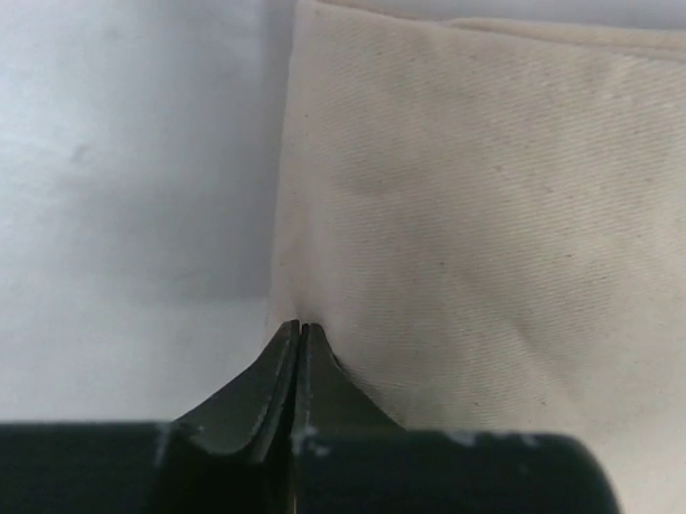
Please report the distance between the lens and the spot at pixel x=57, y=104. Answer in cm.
Looks like 11.5 cm.

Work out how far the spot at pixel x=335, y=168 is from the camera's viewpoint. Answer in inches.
It's 5.0 in away.

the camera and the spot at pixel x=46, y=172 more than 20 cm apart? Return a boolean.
False

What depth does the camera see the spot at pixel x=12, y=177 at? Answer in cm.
Somewhere near 11.9 cm.

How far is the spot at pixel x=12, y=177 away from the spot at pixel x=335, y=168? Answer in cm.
My estimate is 7.8 cm.

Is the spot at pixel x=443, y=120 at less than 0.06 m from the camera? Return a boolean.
False

